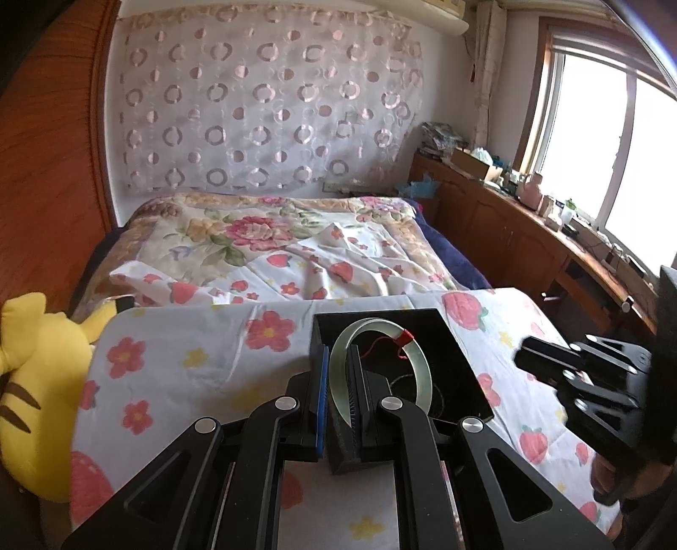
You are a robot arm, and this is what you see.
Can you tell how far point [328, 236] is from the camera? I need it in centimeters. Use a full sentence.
Point [328, 236] is at a depth of 94.8 cm.
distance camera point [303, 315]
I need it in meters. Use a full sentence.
The distance between the lens and point [303, 315] is 0.295 m.
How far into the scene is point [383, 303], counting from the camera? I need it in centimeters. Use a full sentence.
The distance from the camera to point [383, 303] is 33.0 cm.
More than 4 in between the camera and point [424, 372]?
yep
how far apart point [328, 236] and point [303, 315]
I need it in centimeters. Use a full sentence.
The 3D distance between point [328, 236] and point [303, 315] comes to 68.9 cm.
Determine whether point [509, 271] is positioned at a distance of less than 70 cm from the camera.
nope
